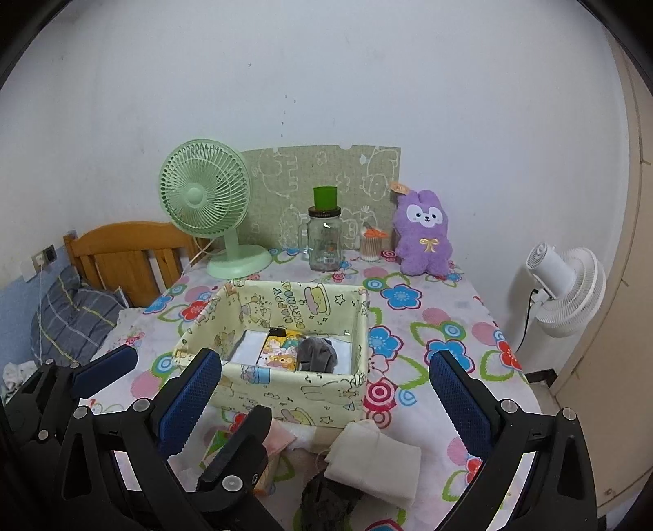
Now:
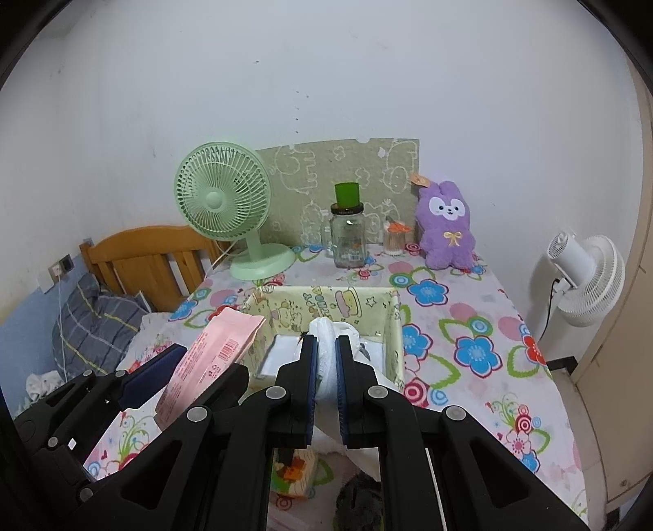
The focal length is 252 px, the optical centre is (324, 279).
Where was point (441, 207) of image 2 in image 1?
[418, 214]
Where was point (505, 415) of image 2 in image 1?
hidden
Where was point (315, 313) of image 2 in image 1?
[284, 309]
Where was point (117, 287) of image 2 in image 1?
[97, 281]
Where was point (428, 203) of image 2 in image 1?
[406, 210]
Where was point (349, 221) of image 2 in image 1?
[326, 224]
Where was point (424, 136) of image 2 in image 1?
[407, 144]
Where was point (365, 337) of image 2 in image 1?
[334, 336]
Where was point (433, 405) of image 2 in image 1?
[401, 405]
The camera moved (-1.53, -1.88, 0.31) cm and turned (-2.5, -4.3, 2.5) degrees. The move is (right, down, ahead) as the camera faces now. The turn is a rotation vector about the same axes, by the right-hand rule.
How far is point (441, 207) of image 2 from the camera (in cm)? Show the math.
In image 1: (418, 214)
Lens distortion: too large to triangulate
Depth by eye ≈ 51.4 cm
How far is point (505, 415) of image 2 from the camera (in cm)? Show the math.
In image 1: hidden, so can't triangulate
Depth by eye ≈ 22.0 cm
